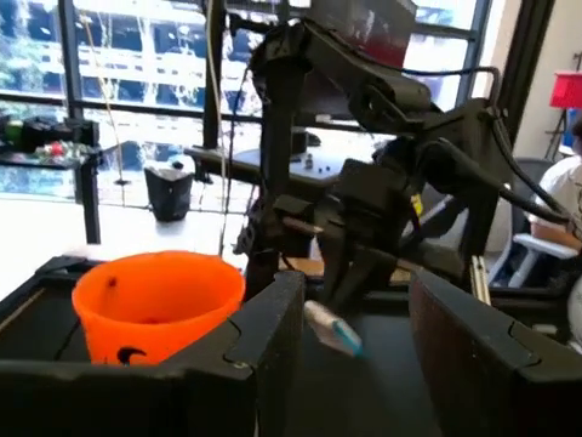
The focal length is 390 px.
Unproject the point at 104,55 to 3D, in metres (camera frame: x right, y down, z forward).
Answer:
(-1.513, -1.326, 3.252)

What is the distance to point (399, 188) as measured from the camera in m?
0.30

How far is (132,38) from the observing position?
3.24m

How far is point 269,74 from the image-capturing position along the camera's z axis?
0.57 m

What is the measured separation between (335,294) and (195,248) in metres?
2.59

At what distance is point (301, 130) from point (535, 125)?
8.291 ft

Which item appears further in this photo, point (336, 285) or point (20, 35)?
point (20, 35)

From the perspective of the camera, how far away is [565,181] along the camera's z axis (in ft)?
5.37

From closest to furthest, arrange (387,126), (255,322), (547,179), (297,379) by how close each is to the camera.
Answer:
(255,322)
(387,126)
(297,379)
(547,179)

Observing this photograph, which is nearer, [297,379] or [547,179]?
[297,379]

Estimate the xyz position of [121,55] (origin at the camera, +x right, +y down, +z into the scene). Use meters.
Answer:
(-1.382, -1.334, 3.266)

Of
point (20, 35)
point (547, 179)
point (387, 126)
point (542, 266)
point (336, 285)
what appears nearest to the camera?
point (336, 285)

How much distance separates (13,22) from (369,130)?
3.75 metres

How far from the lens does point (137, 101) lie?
133.18 inches

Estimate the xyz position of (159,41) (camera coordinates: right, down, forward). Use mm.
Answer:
(-1078, -1447, 3266)

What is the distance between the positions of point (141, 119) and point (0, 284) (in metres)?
1.76

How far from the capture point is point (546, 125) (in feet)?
9.44

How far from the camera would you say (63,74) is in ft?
10.66

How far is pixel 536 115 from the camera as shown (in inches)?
112.76

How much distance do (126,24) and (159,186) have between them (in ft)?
4.38

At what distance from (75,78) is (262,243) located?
3349 millimetres

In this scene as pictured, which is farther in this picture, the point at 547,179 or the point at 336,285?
the point at 547,179

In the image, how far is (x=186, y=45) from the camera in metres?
3.29
